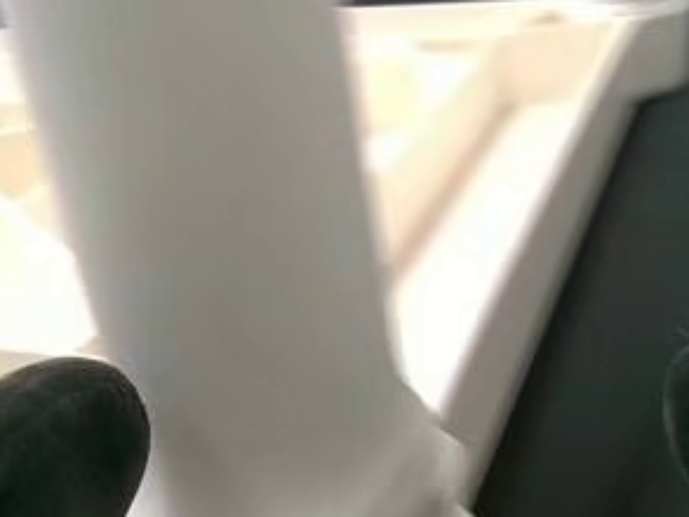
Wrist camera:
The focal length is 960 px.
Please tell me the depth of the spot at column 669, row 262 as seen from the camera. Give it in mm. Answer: 281
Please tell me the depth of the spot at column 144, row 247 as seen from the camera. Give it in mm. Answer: 96
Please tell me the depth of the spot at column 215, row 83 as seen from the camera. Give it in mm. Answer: 90
